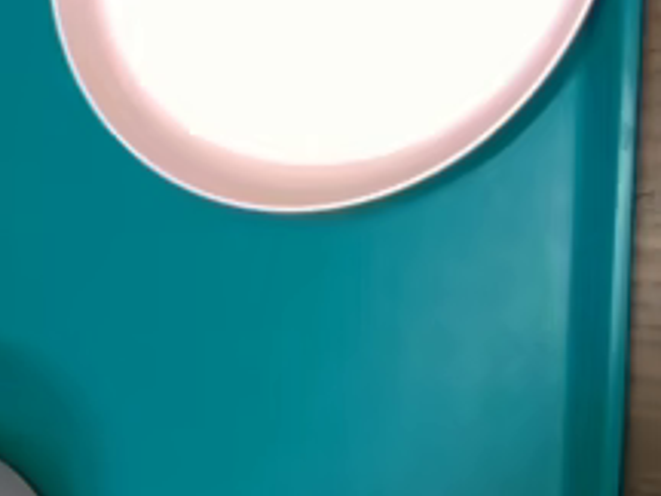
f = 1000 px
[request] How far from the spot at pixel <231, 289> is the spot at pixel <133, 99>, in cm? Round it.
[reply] About 7 centimeters
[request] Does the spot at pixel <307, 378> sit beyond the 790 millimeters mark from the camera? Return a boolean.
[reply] False
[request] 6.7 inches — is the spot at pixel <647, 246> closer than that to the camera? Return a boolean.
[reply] False
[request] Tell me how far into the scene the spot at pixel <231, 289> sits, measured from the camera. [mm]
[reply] About 337 millimeters
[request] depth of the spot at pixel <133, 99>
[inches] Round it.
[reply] About 13 inches
